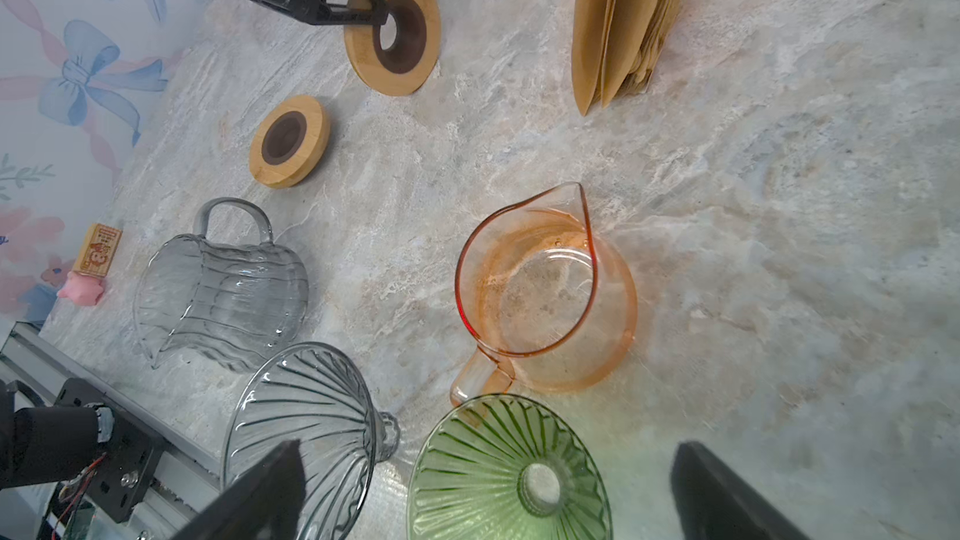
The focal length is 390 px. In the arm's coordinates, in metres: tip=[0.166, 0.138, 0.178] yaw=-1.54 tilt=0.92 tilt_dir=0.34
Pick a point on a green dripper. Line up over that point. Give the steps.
Green dripper: at (508, 495)
Where the gripper would land: (565, 437)
Gap right in the image ≈ -0.047 m
Gap up in the image ≈ -0.032 m
Image right, in the arm's axes = (cos(yaw), sin(yaw)) = (cos(-1.54), sin(-1.54)) = (0.031, -1.000)
Image up, in the arm's axes = (-sin(yaw), cos(yaw)) = (1.000, 0.031)
Move = gap right × image right + gap up × image up = -0.047 × (0.031, -1.000) + (-0.032) × (1.000, 0.031) = (-0.033, 0.046) m
Goal = tip + move = (0.166, 0.138) + (-0.033, 0.046) = (0.133, 0.184) m
Distance to move = √((-0.033)² + 0.046²) = 0.057 m
Lined up already (within 0.02 m)? 0.057 ≥ 0.02, so no
